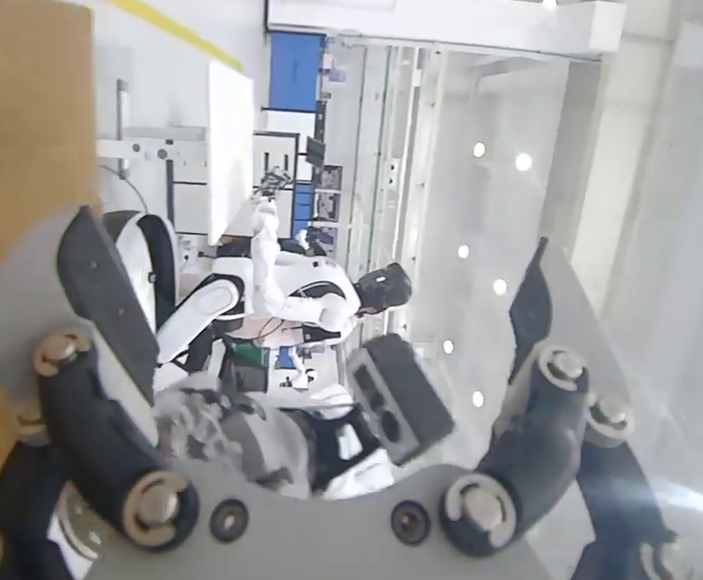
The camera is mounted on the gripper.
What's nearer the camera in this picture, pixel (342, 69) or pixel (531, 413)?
pixel (531, 413)
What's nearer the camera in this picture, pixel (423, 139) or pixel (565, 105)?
pixel (565, 105)
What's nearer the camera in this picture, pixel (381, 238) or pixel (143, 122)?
pixel (143, 122)
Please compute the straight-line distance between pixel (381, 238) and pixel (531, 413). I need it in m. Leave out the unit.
7.22
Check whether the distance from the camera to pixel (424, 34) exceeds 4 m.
Yes.
